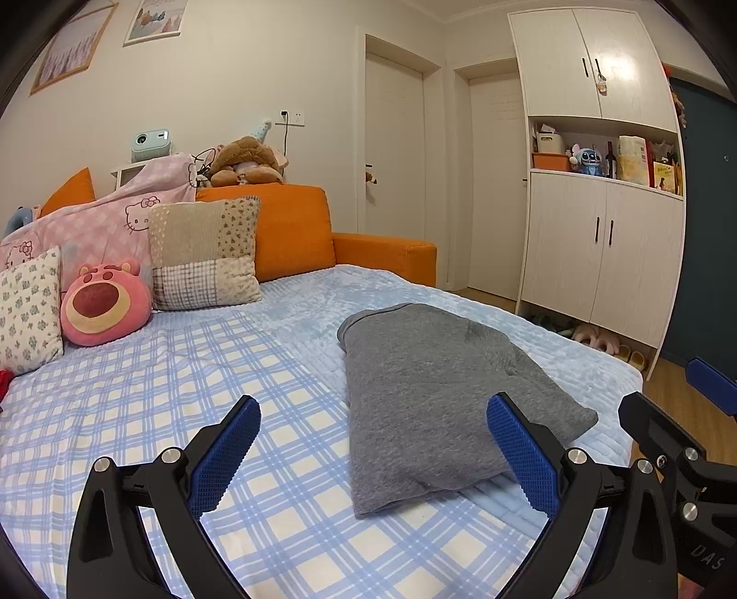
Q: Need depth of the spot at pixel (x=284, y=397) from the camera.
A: 37 centimetres
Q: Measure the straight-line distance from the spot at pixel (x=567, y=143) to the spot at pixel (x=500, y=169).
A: 71 centimetres
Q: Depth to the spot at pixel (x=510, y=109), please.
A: 158 centimetres
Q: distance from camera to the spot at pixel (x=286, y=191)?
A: 107 centimetres
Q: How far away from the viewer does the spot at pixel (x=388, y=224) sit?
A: 199 centimetres
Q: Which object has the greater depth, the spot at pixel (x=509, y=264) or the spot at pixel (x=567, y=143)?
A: The spot at pixel (x=509, y=264)
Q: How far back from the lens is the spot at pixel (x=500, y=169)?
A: 187 centimetres
